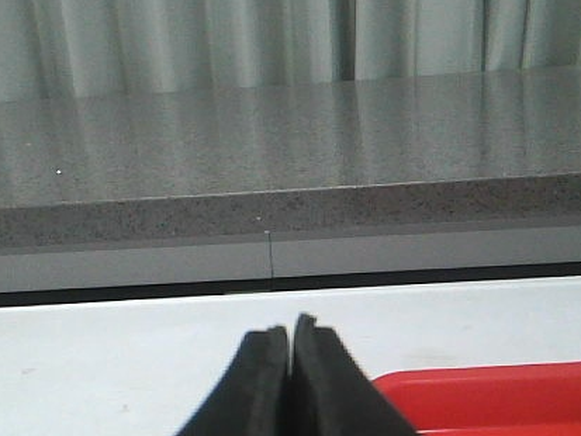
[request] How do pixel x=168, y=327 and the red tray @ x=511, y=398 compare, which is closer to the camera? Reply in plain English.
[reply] Between pixel x=168, y=327 and the red tray @ x=511, y=398, the one that comes first in depth is the red tray @ x=511, y=398.
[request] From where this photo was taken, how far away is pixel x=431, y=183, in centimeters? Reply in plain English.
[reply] From the viewpoint of this photo, pixel x=431, y=183 is 61.0 centimeters away.
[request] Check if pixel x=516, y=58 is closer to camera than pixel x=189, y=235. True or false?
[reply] false
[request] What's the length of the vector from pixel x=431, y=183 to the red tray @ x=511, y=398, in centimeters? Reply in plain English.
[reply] Between pixel x=431, y=183 and the red tray @ x=511, y=398, the distance is 22.7 centimeters.
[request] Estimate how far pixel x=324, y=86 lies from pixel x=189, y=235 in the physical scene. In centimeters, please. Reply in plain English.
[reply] A straight line from pixel x=189, y=235 to pixel x=324, y=86 would be 55.0 centimeters long.
